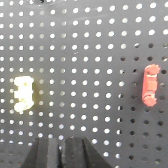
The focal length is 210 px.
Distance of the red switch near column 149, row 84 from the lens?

25.3 centimeters, roughly.

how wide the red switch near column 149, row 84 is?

It's about 1.8 centimeters across.

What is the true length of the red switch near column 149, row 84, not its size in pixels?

5.1 centimeters or so.

